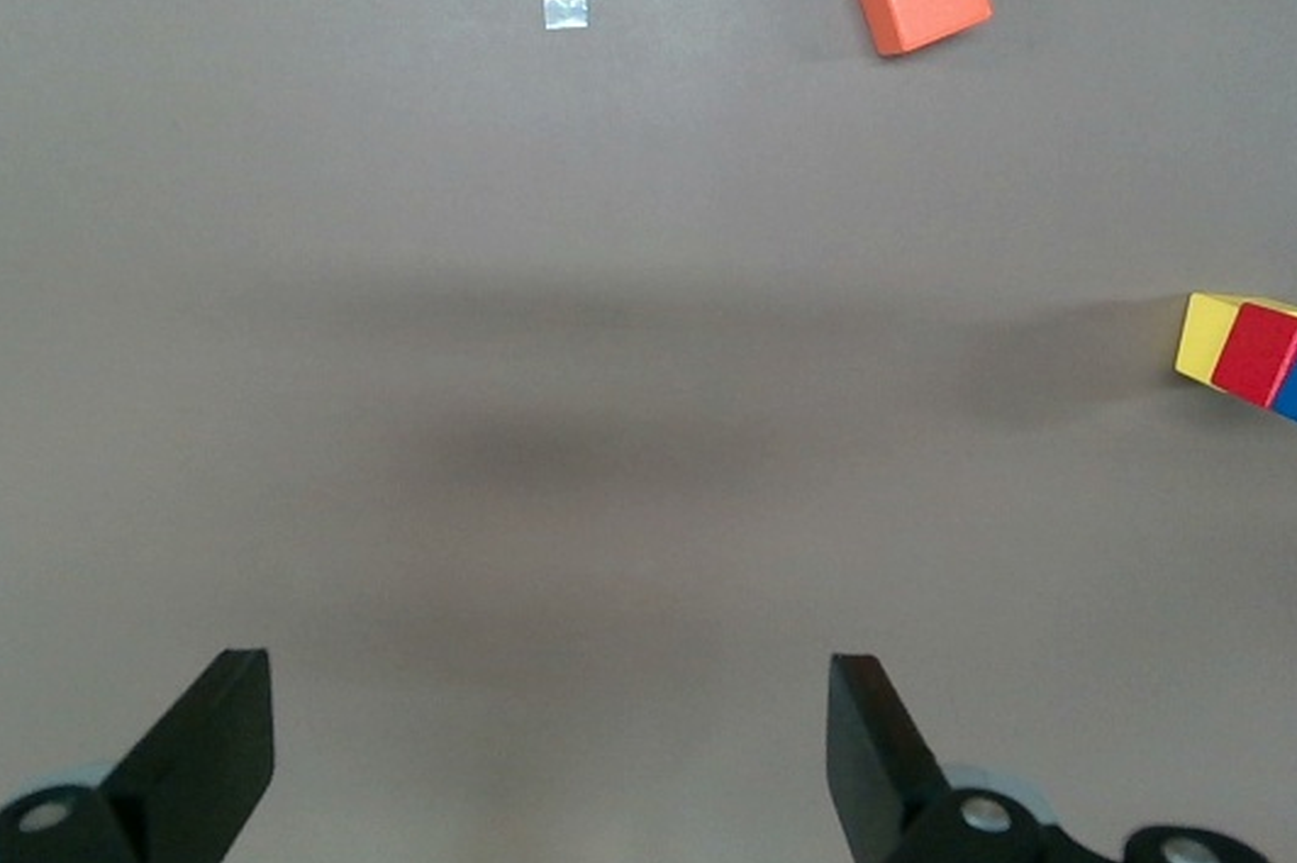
Q: check: width of the red block @ column 1264, row 349 < 2 centimeters? (yes/no)
A: No
Q: Compute the depth of the yellow cube @ column 1208, row 320 in camera coordinates. No need to be exact.
A: 55 centimeters
Q: What is the distance between the camera and the red block @ column 1264, row 349? No need to be exact.
A: 50 centimeters
